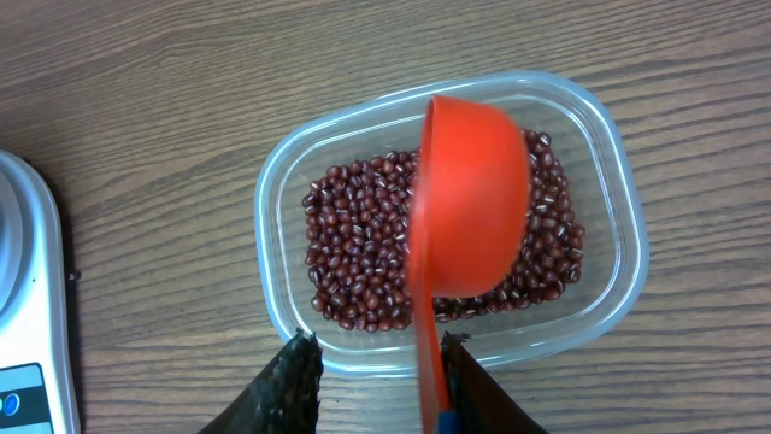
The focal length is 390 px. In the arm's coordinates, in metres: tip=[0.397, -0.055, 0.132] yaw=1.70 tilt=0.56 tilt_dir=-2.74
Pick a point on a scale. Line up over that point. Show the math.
Scale: at (39, 408)
Spot straight below the gripper: (416, 309)
Offset right in the picture ≈ -0.245 m
Offset up in the picture ≈ -0.074 m
Picture right, in the arm's axes = (cos(yaw), sin(yaw)) = (cos(1.70), sin(1.70)) = (-0.129, 0.992)
Picture up, in the arm's axes = (-sin(yaw), cos(yaw)) = (-0.992, -0.129)
Move = offset right × picture right + offset up × picture up = -0.245 × (-0.129, 0.992) + (-0.074) × (-0.992, -0.129) = (0.105, -0.233) m
Goal = tip + move = (0.397, -0.055) + (0.105, -0.233) = (0.502, -0.288) m
Distance to move = √(0.105² + (-0.233)²) = 0.256 m
Lined up before the move (within 0.02 m)? 0.256 ≥ 0.02, so no
